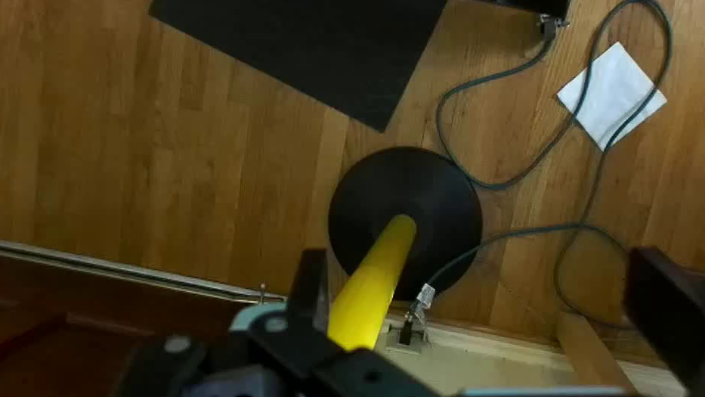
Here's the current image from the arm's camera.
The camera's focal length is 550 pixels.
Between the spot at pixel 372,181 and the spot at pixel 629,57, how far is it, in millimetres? around 600 millimetres
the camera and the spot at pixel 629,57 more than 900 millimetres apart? yep
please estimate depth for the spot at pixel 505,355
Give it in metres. around 1.121 metres
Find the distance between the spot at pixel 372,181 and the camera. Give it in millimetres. around 1256 millimetres
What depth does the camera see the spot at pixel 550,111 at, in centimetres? around 117.4 centimetres
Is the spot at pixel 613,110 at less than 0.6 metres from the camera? nope
